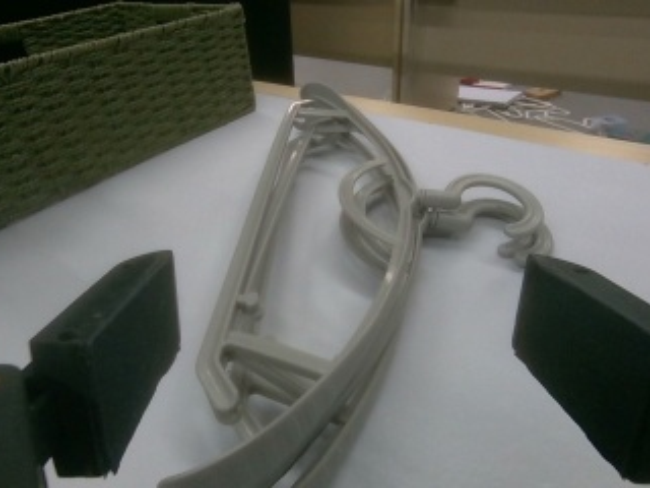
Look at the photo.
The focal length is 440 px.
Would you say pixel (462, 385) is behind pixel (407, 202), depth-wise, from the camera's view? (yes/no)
no
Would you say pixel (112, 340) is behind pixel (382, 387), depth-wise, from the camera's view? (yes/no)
no
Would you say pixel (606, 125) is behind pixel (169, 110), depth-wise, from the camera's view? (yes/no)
yes
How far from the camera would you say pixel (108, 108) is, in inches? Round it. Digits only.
16
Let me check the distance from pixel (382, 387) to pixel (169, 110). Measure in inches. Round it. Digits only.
14
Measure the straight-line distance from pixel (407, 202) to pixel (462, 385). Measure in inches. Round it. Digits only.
6
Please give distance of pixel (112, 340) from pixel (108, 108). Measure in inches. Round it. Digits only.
15
